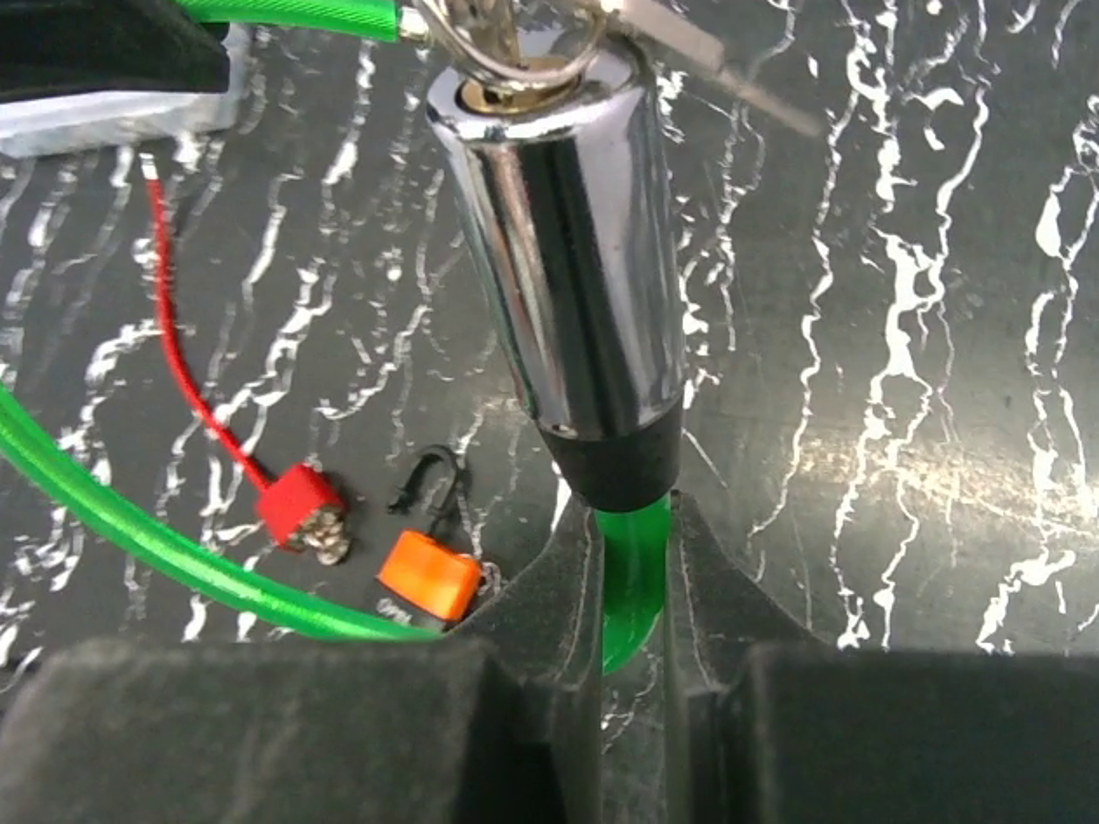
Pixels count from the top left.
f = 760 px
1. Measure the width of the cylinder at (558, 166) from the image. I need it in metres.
It's about 0.023m across.
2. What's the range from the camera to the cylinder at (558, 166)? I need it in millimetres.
I'd estimate 77mm.
